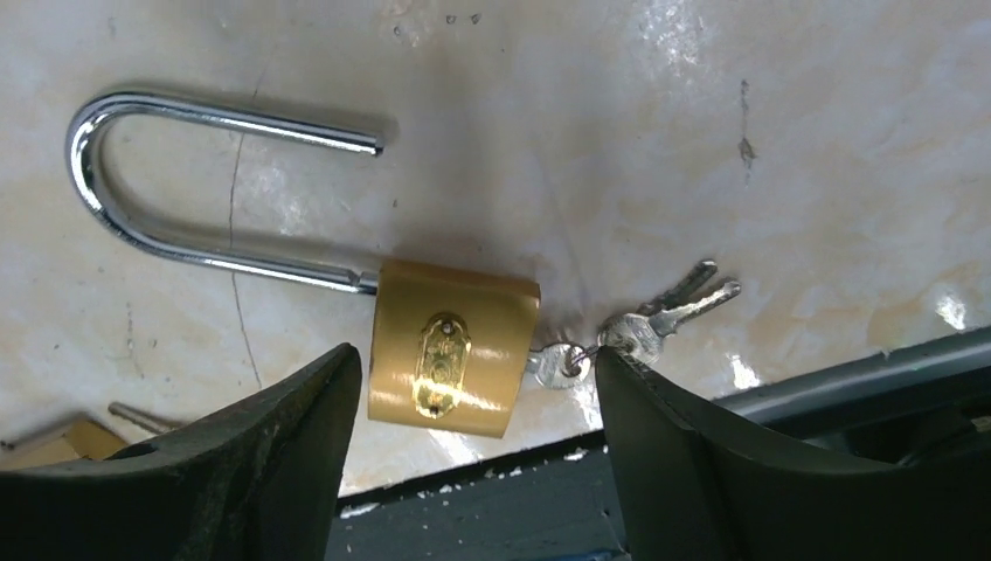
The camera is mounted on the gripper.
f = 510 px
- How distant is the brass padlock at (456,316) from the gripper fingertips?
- 1.6cm
